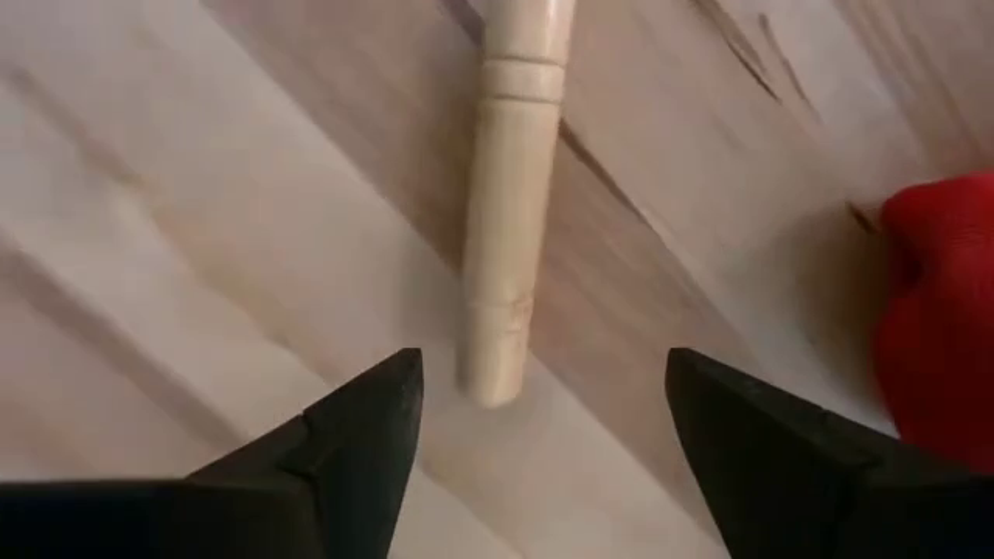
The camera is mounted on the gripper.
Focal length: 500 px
Is the pale wooden handle less than 0.9 inches away from the gripper tips or not?
A: Yes
B: No
Answer:
B
Could you tell me how far to the left or right the glove is from the fingers?
A: right by 3 inches
B: left by 3 inches
Answer:
A
